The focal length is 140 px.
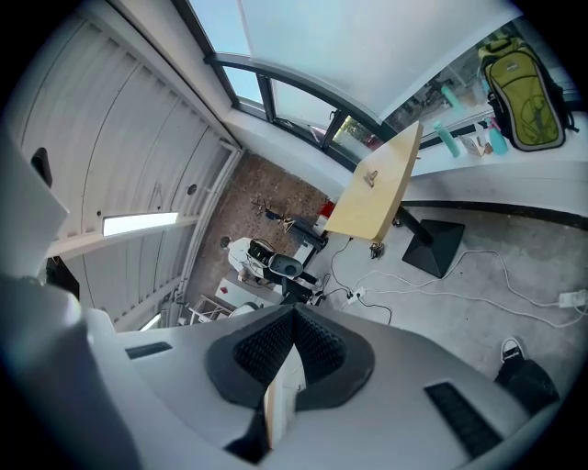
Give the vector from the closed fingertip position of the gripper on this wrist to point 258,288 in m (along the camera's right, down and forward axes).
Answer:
(-0.848, 1.164, 2.917)

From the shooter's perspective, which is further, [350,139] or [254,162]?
[254,162]

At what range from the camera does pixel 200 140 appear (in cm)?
184.0

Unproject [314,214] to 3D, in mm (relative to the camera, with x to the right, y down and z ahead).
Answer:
(427, -487, 3125)

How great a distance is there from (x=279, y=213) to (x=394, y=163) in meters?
2.732

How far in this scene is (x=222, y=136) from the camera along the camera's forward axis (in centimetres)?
211.6

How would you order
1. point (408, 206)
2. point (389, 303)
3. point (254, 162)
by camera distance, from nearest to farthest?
point (389, 303), point (408, 206), point (254, 162)

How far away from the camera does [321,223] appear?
2979 mm

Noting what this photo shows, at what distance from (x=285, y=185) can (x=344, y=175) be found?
4.808 ft

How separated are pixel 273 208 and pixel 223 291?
2140 mm

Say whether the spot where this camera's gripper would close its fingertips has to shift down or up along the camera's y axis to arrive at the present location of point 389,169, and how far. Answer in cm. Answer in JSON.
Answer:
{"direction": "up", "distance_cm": 34.8}

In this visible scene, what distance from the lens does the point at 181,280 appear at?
286.6cm

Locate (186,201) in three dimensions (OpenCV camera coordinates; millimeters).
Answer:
(-2242, -707, 2398)

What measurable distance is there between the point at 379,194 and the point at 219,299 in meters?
4.311

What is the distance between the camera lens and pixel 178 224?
2.252 m

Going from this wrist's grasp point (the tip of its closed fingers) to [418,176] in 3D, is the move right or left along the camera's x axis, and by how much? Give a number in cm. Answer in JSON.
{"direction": "right", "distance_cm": 89.2}

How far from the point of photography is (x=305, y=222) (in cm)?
292.4

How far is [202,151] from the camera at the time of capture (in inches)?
80.68

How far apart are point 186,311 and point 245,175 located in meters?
4.376

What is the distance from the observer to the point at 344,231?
2.192 feet

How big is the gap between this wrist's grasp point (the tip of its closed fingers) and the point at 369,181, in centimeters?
73.1

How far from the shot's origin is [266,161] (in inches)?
113.34

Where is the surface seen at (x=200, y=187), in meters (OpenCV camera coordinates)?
(-2.068, -1.046, 2.597)

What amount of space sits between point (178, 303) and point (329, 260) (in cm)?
389.6

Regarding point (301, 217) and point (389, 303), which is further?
point (301, 217)

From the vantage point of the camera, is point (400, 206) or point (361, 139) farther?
point (361, 139)

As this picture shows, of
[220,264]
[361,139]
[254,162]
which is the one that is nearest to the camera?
[361,139]
